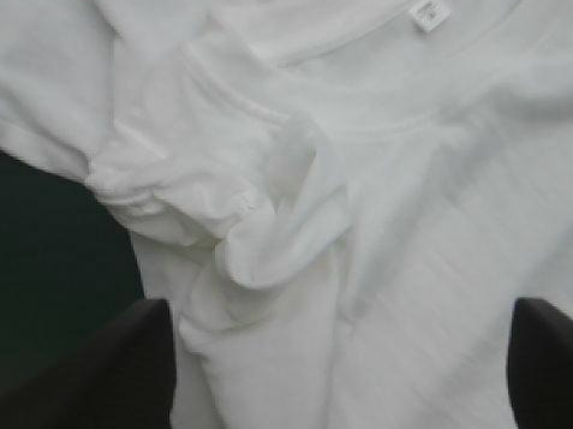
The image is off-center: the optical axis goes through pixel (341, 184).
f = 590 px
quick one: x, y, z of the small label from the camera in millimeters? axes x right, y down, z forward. [41, -79, 269]
